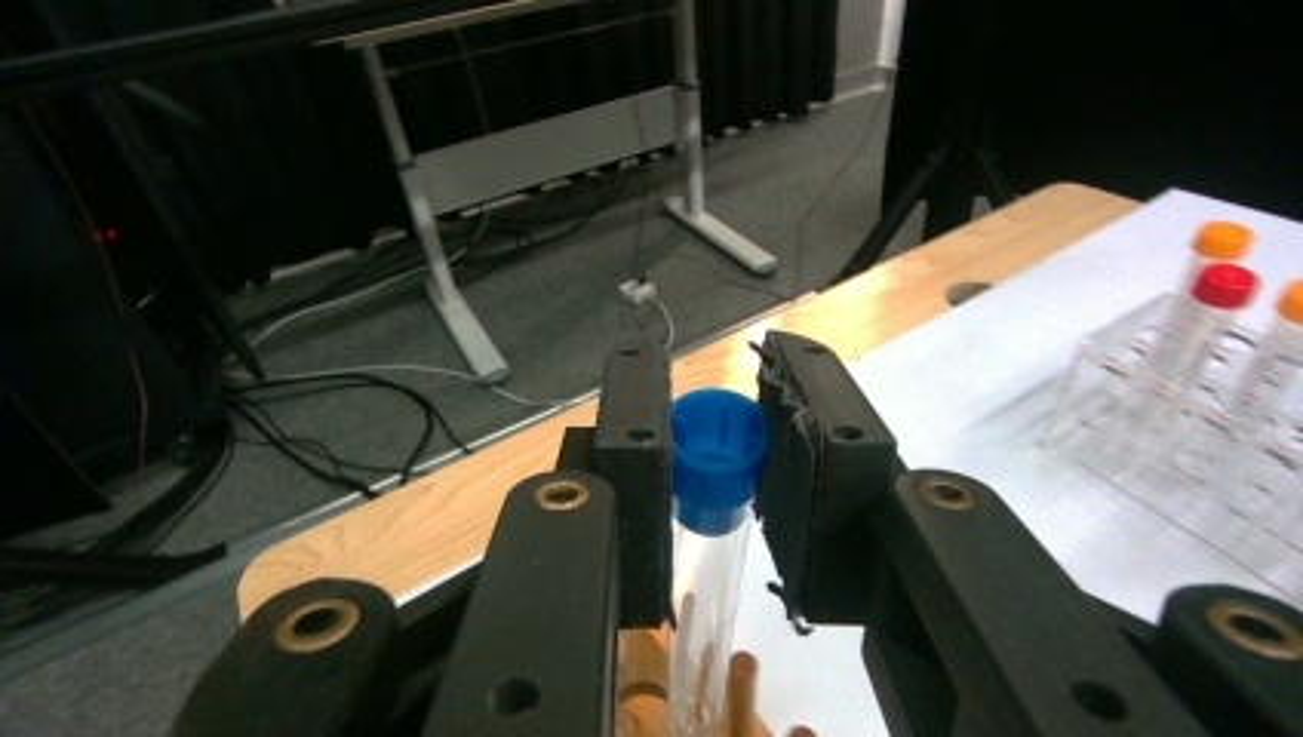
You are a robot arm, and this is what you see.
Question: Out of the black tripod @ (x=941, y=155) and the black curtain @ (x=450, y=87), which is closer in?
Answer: The black tripod.

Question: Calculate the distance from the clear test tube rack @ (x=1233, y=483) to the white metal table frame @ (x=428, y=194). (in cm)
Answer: 159.3 centimetres.

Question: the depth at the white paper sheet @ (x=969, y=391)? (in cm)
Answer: 42.1 centimetres.

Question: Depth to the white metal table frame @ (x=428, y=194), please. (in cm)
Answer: 159.7 centimetres.

